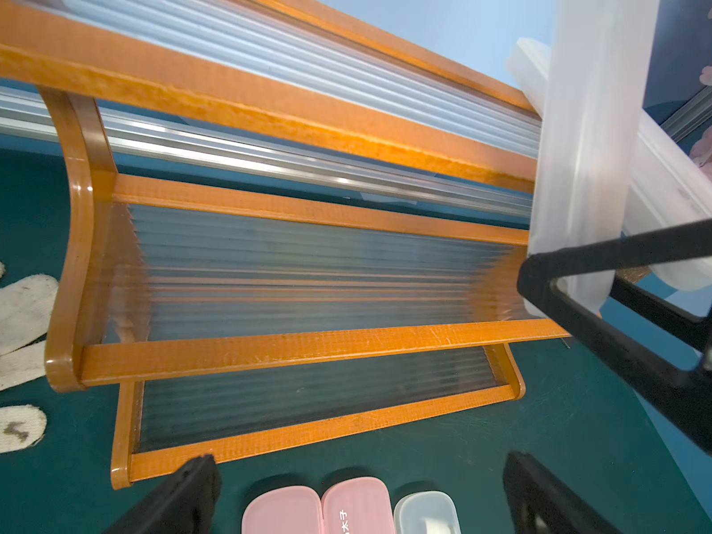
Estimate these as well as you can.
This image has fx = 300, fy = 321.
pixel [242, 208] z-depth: 249 mm.
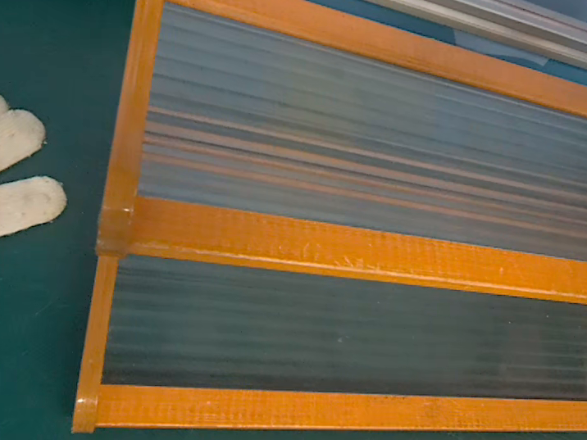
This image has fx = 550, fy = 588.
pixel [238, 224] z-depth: 225 mm.
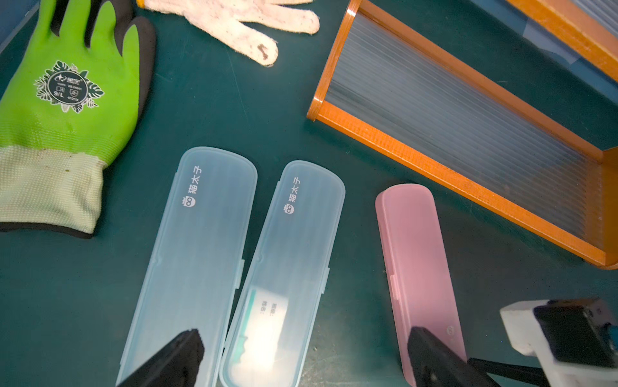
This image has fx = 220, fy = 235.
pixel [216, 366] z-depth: 192 mm.
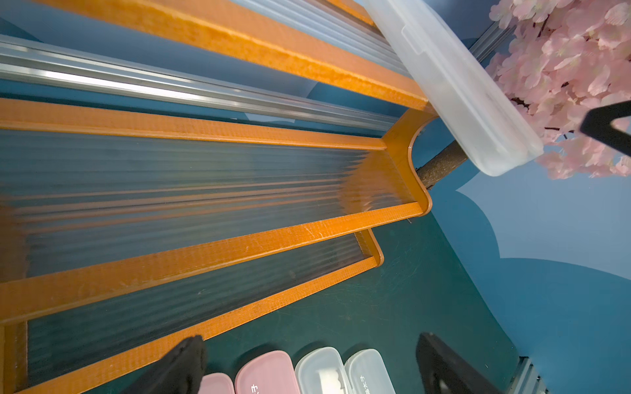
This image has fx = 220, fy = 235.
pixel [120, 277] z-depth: 138 mm.
